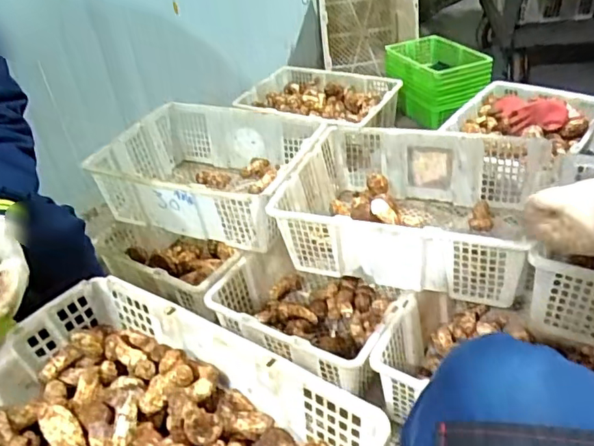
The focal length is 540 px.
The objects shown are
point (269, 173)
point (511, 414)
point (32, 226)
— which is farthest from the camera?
point (269, 173)

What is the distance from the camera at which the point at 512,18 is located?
2.16 meters

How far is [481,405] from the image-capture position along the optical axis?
0.44 meters

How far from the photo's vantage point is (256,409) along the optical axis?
68.5 centimetres

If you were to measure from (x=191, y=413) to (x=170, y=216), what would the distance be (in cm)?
69.4

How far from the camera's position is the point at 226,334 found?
2.177ft

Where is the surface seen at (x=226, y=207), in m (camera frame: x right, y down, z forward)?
(-0.148, -0.032, 1.120)

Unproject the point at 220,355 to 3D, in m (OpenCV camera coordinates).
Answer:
(-0.098, 0.169, 0.685)

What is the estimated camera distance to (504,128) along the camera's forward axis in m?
1.55

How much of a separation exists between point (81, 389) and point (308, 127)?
0.84 metres

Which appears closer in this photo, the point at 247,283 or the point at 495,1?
the point at 247,283

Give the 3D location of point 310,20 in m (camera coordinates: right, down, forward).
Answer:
(0.054, -0.826, 2.182)

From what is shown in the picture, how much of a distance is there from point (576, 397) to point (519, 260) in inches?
18.12

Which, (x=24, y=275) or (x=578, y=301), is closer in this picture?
(x=24, y=275)

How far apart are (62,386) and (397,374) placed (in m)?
0.50

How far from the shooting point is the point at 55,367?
0.73 meters

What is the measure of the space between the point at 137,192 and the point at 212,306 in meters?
0.34

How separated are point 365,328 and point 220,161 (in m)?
0.66

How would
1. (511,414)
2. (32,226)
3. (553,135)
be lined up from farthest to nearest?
1. (553,135)
2. (32,226)
3. (511,414)

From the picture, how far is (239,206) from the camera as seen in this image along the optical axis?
109.4cm

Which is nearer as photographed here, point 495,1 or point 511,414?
point 511,414

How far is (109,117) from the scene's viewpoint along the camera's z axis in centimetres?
154.8

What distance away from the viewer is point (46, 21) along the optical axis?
51.04 inches
